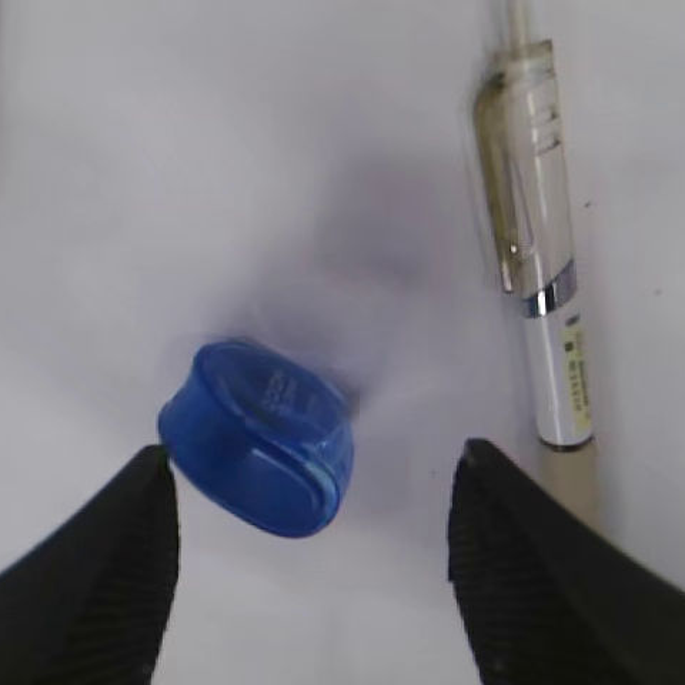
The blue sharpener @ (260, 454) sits 128 millimetres from the camera.
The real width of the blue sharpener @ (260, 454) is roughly 38 millimetres.
